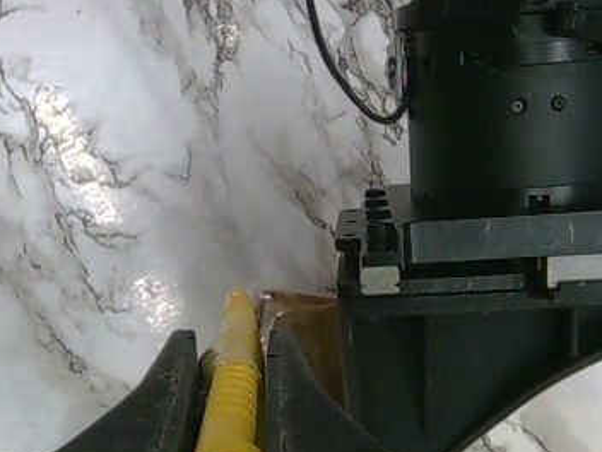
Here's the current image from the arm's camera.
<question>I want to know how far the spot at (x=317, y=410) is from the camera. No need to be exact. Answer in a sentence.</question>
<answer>From where the picture was taken, the spot at (x=317, y=410) is about 98 mm away.</answer>
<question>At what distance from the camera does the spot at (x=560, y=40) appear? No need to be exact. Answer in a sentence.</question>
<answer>The spot at (x=560, y=40) lies at roughly 162 mm from the camera.</answer>
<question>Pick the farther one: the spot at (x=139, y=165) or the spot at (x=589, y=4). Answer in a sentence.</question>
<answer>Comparing the spot at (x=139, y=165) with the spot at (x=589, y=4), the object at greater depth is the spot at (x=139, y=165).</answer>
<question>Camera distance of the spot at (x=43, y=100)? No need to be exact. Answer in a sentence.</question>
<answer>The depth of the spot at (x=43, y=100) is 295 mm.</answer>
